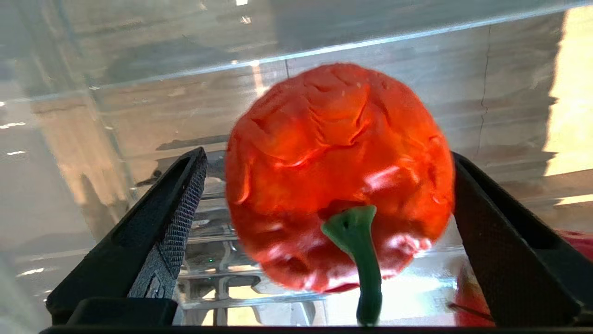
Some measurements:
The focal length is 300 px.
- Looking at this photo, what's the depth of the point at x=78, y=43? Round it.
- 7 inches
